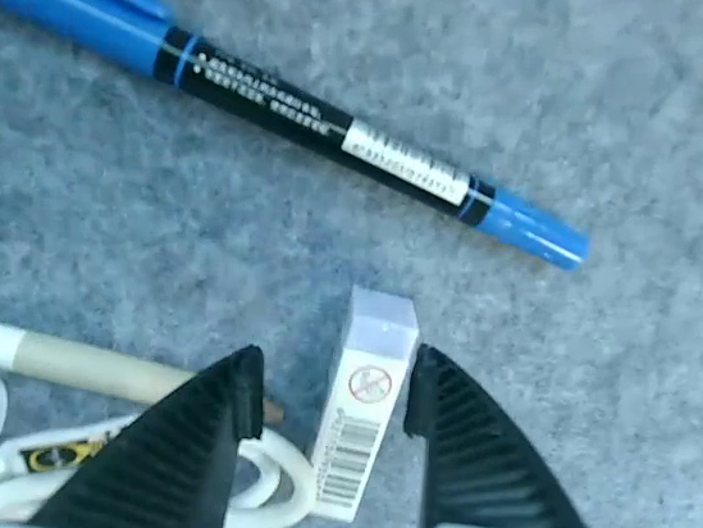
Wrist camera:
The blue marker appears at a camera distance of 5 inches.
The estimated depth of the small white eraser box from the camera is 5 inches.
